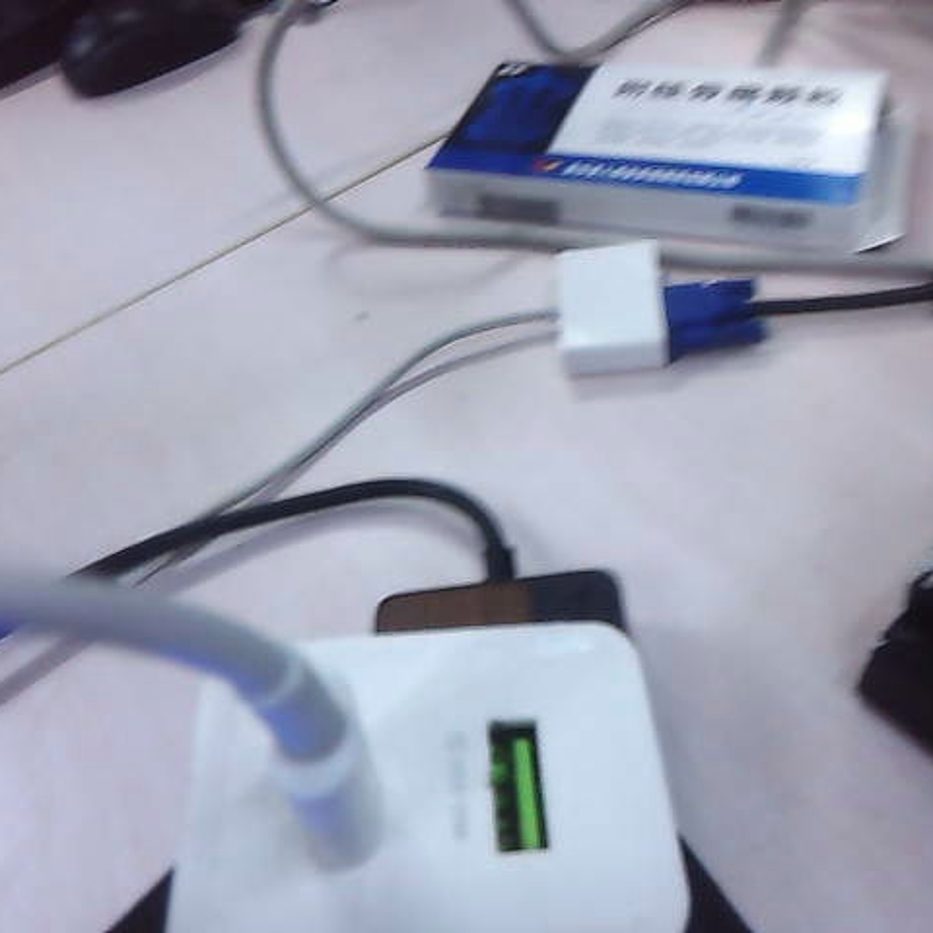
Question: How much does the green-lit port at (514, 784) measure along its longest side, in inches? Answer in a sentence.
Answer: Measured end to end, the green-lit port at (514, 784) is approximately 0.4 inches.

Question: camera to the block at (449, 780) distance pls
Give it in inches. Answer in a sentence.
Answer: The camera depth at the block at (449, 780) is 3.2 inches.

